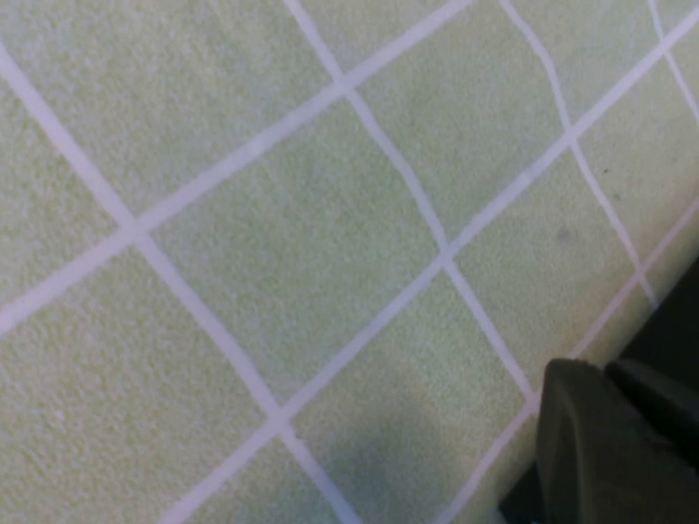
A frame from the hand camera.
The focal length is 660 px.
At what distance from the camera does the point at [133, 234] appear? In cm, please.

10.3 centimeters

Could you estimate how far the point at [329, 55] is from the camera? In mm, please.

122 millimeters

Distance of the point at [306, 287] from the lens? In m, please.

0.117 meters

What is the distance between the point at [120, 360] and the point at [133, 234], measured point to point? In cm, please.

2.0 centimeters

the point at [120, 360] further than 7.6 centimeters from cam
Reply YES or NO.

YES

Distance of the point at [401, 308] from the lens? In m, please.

0.128 meters

